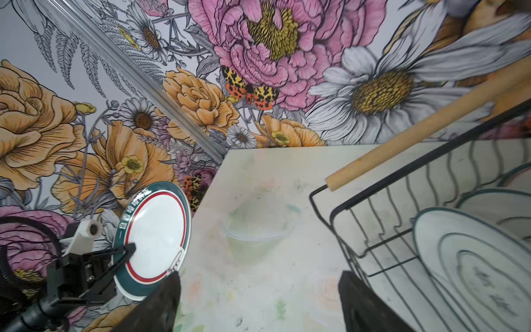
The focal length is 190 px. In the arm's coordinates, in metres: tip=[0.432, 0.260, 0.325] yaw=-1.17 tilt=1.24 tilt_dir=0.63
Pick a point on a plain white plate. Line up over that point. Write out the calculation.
Plain white plate: pixel (476, 262)
Spot straight below the gripper: (363, 324)
Gap right in the picture ~ 0.147 m
Gap up in the picture ~ 0.042 m
Picture right, in the arm's axes = (cos(yaw), sin(yaw)) = (cos(-1.17), sin(-1.17)) = (0.390, -0.921)
Picture up, in the arm's axes = (-sin(yaw), cos(yaw)) = (0.921, 0.390)
Move = gap right * picture right + gap up * picture up = 0.147 * (0.390, -0.921) + 0.042 * (0.921, 0.390) = (0.096, -0.119) m
Goal = tip + move = (0.432, 0.260) + (0.096, -0.119) = (0.528, 0.141) m
Distance to move = sqrt(0.096**2 + (-0.119)**2) = 0.153 m
Lined up to begin with (within 0.02 m)? 0.153 >= 0.02, so no
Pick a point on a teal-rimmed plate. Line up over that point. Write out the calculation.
Teal-rimmed plate: pixel (153, 225)
Spot straight below the gripper: (363, 324)
Gap right in the picture ~ -0.279 m
Gap up in the picture ~ 0.137 m
Picture right, in the arm's axes = (cos(yaw), sin(yaw)) = (cos(-1.17), sin(-1.17)) = (0.390, -0.921)
Picture up, in the arm's axes = (-sin(yaw), cos(yaw)) = (0.921, 0.390)
Move = gap right * picture right + gap up * picture up = -0.279 * (0.390, -0.921) + 0.137 * (0.921, 0.390) = (0.017, 0.310) m
Goal = tip + move = (0.432, 0.260) + (0.017, 0.310) = (0.449, 0.570) m
Distance to move = sqrt(0.017**2 + 0.310**2) = 0.310 m
Lined up to begin with (within 0.02 m)? 0.310 >= 0.02, so no
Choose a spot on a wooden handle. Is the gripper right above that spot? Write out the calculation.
Wooden handle: pixel (432, 121)
Spot straight below the gripper: (363, 324)
Gap right in the picture ~ 0.154 m
Gap up in the picture ~ 0.150 m
Picture right, in the arm's axes = (cos(yaw), sin(yaw)) = (cos(-1.17), sin(-1.17)) = (0.390, -0.921)
Picture up, in the arm's axes = (-sin(yaw), cos(yaw)) = (0.921, 0.390)
Move = gap right * picture right + gap up * picture up = 0.154 * (0.390, -0.921) + 0.150 * (0.921, 0.390) = (0.198, -0.083) m
Goal = tip + move = (0.432, 0.260) + (0.198, -0.083) = (0.630, 0.177) m
Distance to move = sqrt(0.198**2 + (-0.083)**2) = 0.215 m
Lined up (within 0.02 m)? 0.215 >= 0.02, so no
